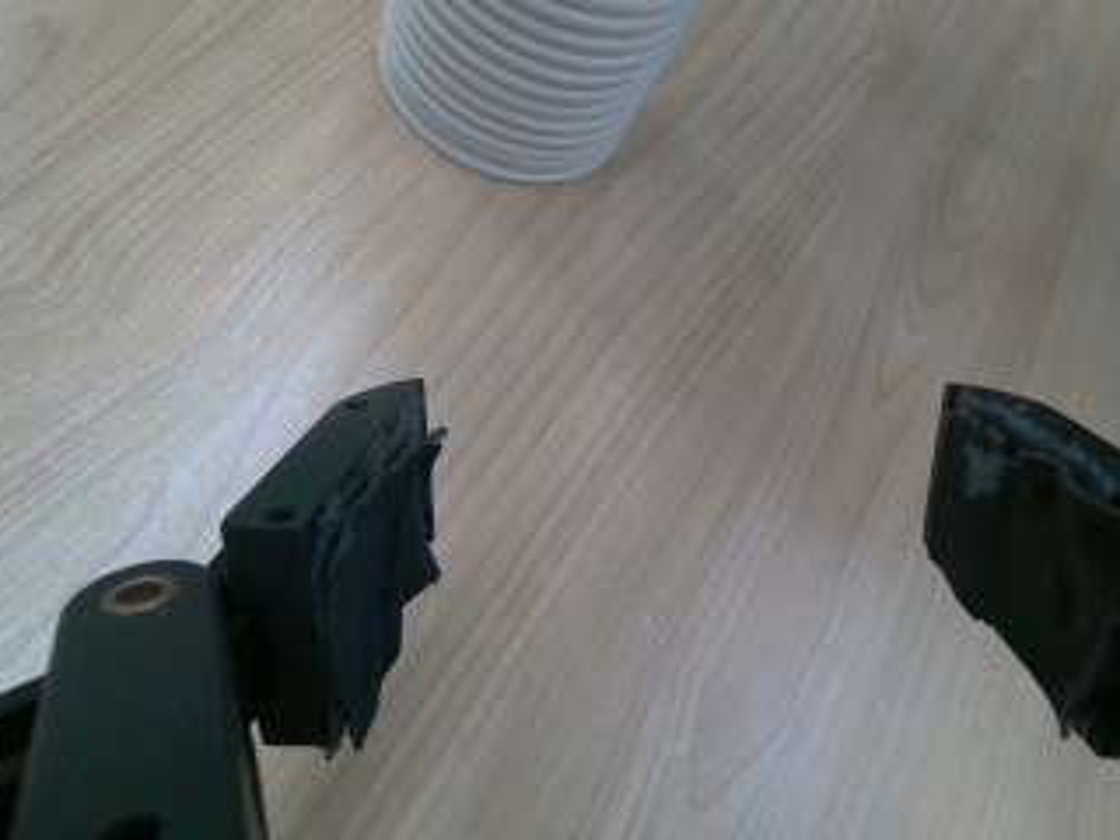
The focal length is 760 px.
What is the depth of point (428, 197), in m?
0.195
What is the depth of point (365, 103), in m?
0.199
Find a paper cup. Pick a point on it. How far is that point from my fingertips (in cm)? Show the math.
Where the fingertips would meet: pixel (670, 470), depth ≈ 11.4 cm
Paper cup: pixel (519, 78), depth ≈ 17.5 cm
Ahead = object depth - fingertip depth = 17.5 - 11.4 = 6.1 cm
Right of the fingertips ≈ -2.9 cm
Down from the fingertips ≈ -8.6 cm
Total distance = √(ahead² + right² + down²) = √(6.1² + (-2.9)² + (-8.6)²) = 10.9 cm
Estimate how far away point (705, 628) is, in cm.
18.0
